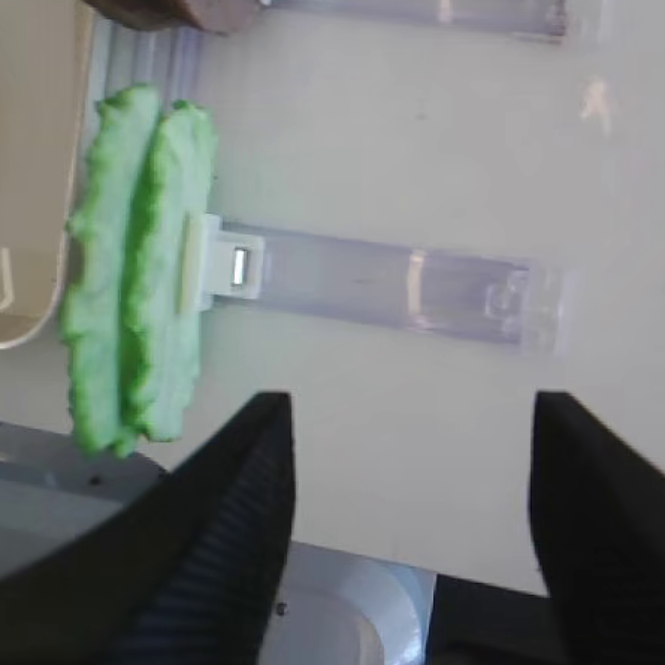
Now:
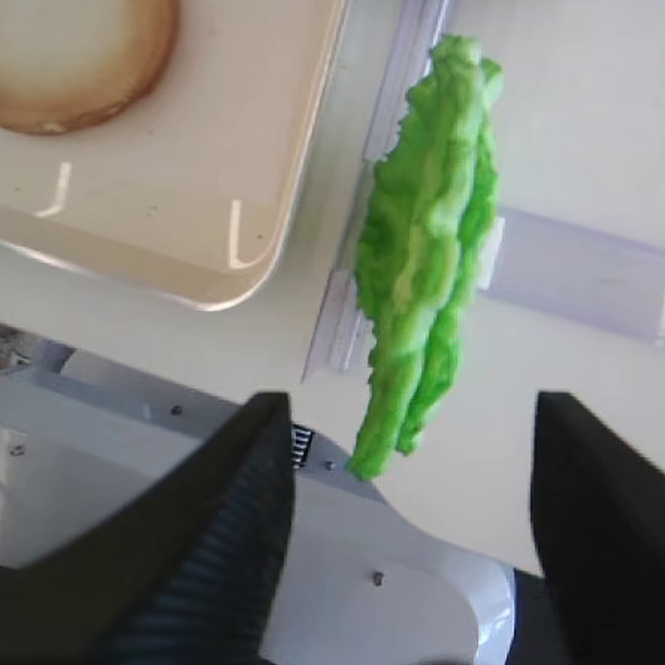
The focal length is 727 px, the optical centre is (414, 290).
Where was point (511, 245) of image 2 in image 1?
[274, 260]
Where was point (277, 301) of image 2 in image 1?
hidden
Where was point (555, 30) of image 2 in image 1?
[284, 74]
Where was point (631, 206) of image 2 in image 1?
[368, 214]
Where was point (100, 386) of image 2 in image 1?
[9, 462]
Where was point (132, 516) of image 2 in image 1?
on the gripper
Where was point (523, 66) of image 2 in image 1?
[262, 106]
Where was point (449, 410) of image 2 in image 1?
hidden
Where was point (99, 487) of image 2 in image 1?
[7, 558]
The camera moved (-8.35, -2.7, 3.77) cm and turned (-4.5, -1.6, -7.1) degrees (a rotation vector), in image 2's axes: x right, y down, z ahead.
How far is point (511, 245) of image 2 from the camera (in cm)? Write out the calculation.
In image 1: (274, 260)
Lens distortion: small
With the camera's turn undone = (274, 260) rotated by (4.5, 1.6, 7.1) degrees = (302, 187)
Parallax in x = 302 - 511 = -209 px
Pixels from centre = 302 - 414 = -112 px
Depth = (focal length * move right - pixels from centre * move ahead) / parallax = (727 * (-8.35) - (-112) * 3.77) / (-209) = (-6070.45 - (-422.24)) / (-209) = -5648.21 / (-209) = 27.0 cm
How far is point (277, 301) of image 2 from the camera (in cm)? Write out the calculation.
In image 1: hidden, so can't triangulate
Depth ~ 28.8 cm
